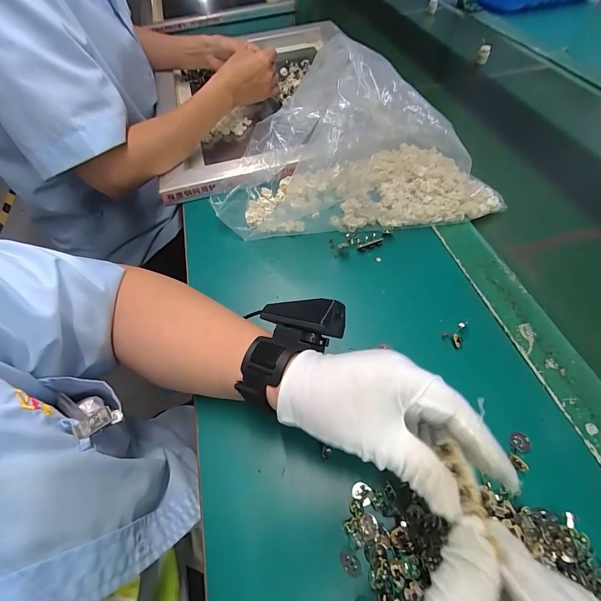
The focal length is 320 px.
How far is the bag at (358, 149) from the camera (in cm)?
38.0
